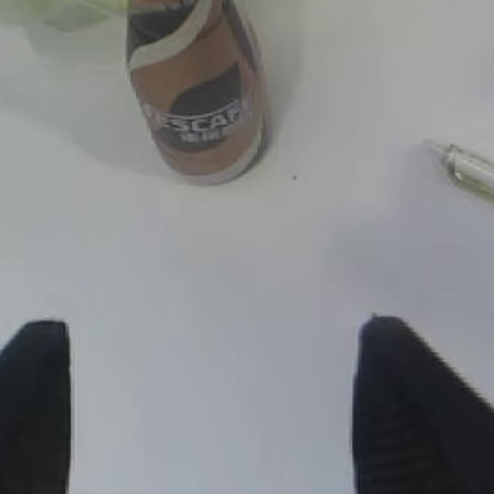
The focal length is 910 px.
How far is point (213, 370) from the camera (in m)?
0.399
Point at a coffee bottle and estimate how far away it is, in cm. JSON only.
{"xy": [194, 62], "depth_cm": 36.0}
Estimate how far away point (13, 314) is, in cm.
42.8
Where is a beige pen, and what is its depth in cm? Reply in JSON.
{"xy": [472, 172], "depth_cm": 41.4}
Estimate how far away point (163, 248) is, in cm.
43.1
